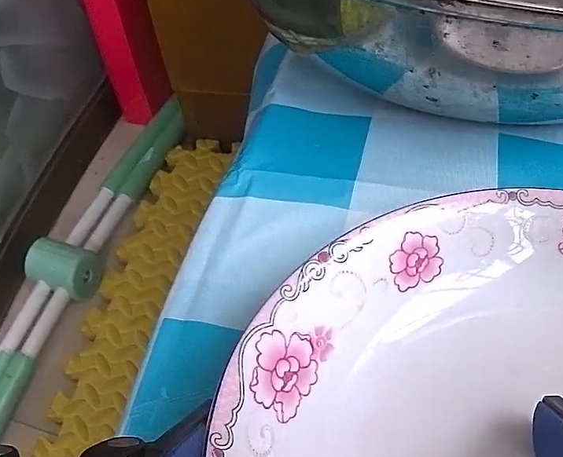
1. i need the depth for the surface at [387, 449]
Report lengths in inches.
around 5.8in
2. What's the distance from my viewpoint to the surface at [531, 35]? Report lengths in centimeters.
around 17.2cm
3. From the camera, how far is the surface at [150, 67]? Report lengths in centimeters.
around 71.2cm
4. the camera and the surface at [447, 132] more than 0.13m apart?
yes
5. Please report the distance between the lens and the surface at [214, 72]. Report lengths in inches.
around 23.6in
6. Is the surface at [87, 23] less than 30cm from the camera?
no
